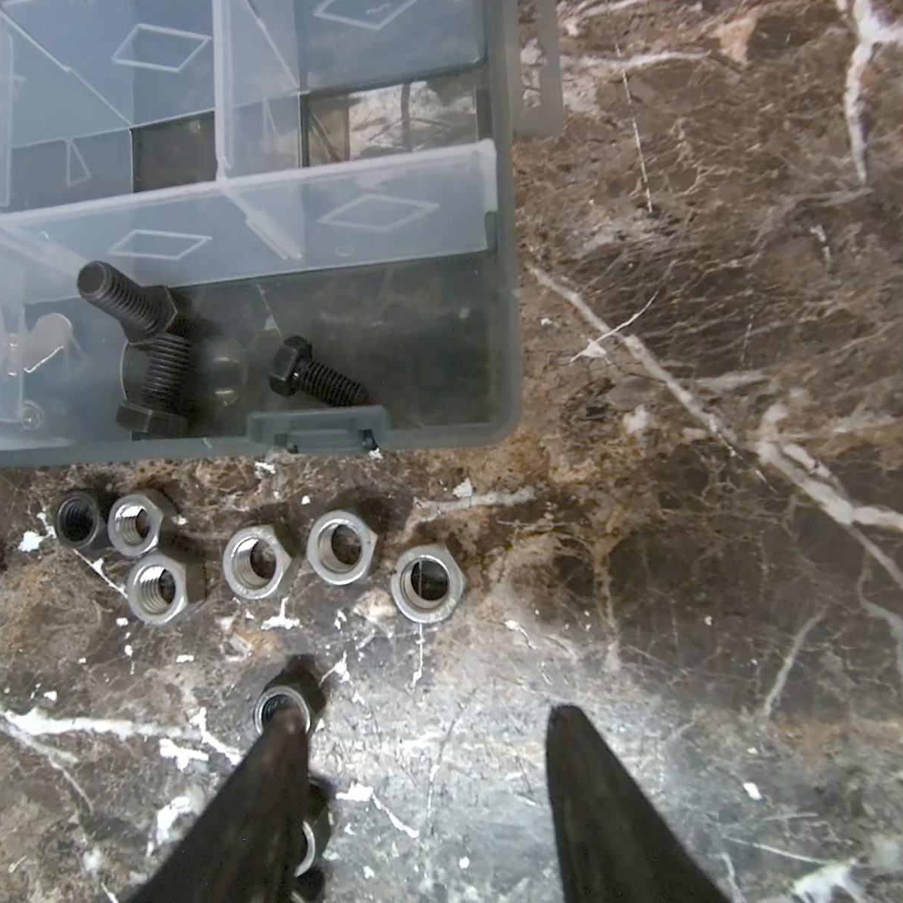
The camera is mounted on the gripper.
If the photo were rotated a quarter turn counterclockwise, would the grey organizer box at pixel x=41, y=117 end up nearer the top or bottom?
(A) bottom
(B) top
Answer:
(A) bottom
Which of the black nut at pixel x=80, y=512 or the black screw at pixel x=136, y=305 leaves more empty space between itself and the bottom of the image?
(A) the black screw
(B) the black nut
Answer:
(A) the black screw
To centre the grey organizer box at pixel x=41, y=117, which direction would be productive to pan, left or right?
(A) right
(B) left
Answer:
(B) left
